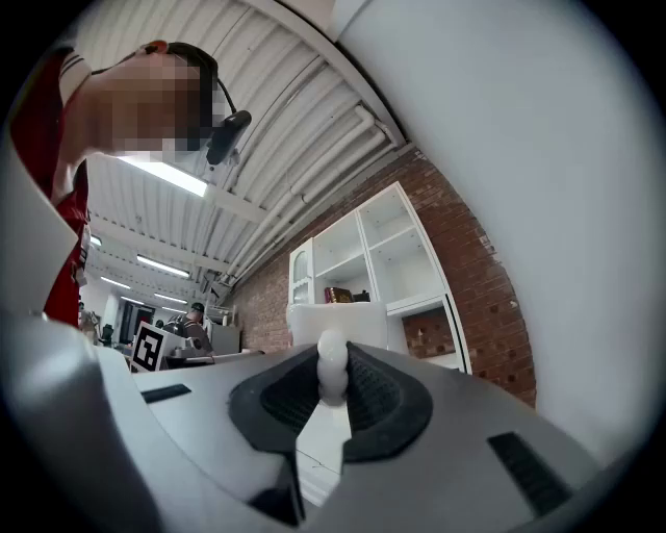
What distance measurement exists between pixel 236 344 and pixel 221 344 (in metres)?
0.287

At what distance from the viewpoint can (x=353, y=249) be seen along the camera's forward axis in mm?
1193

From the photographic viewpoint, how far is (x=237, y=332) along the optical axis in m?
2.533

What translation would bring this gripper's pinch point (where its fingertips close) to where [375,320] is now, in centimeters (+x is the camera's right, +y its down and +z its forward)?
(4.0, -0.9, 1.3)

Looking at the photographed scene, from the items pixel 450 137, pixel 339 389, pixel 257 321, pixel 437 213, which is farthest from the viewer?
pixel 257 321

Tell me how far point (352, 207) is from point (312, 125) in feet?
3.089

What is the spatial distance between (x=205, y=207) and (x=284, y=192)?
1318 mm

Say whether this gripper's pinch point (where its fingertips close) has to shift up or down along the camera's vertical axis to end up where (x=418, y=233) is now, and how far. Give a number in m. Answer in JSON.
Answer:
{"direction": "up", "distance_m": 0.192}

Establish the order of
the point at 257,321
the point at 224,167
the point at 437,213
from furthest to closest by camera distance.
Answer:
the point at 257,321, the point at 224,167, the point at 437,213

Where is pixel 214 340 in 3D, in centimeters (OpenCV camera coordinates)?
(-202.8, 130.1, 214.8)

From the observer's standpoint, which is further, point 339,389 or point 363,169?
point 363,169

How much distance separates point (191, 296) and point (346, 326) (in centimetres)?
585.6

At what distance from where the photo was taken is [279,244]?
2309 millimetres

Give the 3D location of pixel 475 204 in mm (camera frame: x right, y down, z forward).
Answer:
(768, -328, 652)

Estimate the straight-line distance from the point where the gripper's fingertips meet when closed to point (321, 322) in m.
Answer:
0.018

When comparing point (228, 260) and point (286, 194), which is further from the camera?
point (228, 260)

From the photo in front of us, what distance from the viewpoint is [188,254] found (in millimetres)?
2781

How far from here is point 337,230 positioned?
1.118 m

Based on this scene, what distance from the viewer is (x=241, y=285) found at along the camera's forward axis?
3.367 metres

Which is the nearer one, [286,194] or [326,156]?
[326,156]

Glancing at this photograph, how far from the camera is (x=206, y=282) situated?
3.491 m

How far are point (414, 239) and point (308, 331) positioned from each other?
2.584ft

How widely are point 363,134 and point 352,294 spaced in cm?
140.3

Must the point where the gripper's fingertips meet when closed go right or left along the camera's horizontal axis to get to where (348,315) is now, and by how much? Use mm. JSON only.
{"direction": "right", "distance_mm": 18}

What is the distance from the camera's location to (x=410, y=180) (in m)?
1.106

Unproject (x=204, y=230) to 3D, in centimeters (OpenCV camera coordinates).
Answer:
(-232.6, -61.5, 232.5)

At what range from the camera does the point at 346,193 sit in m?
1.629
